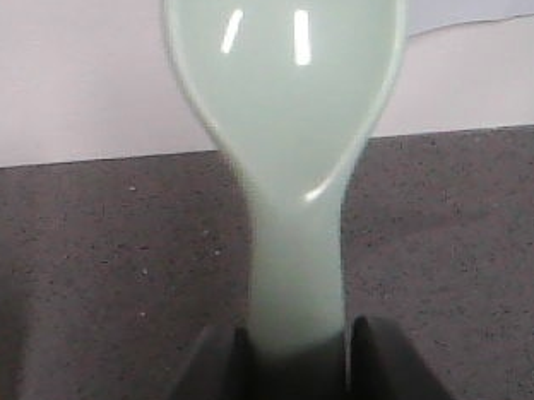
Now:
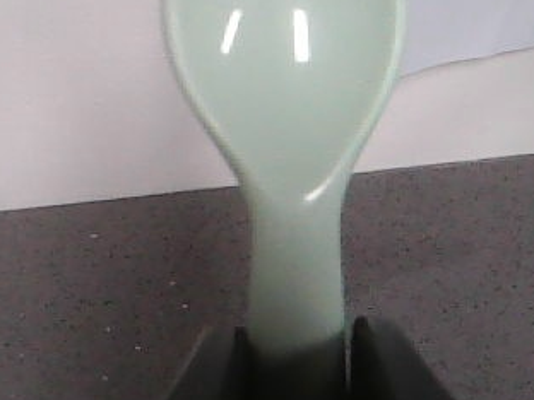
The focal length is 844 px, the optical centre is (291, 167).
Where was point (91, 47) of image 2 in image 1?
[135, 6]
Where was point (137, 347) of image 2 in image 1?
[172, 288]
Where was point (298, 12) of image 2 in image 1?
moved
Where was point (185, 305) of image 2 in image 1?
[217, 251]
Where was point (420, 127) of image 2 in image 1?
[442, 93]
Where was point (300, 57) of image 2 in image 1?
moved
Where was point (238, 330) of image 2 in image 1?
on the gripper
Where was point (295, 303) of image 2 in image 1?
moved
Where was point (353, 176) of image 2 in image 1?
[377, 140]
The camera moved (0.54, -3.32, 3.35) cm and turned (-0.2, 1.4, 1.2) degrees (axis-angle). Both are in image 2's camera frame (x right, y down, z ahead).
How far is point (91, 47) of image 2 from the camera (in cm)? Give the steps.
In image 1: (135, 6)
Lens distortion: small
Corrected for the turn = (135, 6) rotated by (0.2, -1.4, -1.2) degrees = (110, 6)
Disparity in y = 6 - 47 = -41 px
Pixels from centre = 6 - 167 = -161 px
Depth = (focal length × move down - pixels from centre × move ahead) / disparity = (844 × (-3.32) - (-161) × 3.35) / (-41) = (-2802.08 - (-539.35)) / (-41) = -2262.73 / (-41) = 55.2 cm
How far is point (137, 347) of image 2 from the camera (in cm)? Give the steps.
In image 1: (172, 288)
Lens distortion: small
Corrected for the turn = (172, 288) rotated by (0.2, -1.4, -1.2) degrees = (153, 288)
Disparity in y = 288 - 347 = -59 px
Pixels from centre = 288 - 167 = 121 px
Depth = (focal length × move down - pixels from centre × move ahead) / disparity = (844 × (-3.32) - 121 × 3.35) / (-59) = (-2802.08 - 405.35) / (-59) = -3207.43 / (-59) = 54.4 cm
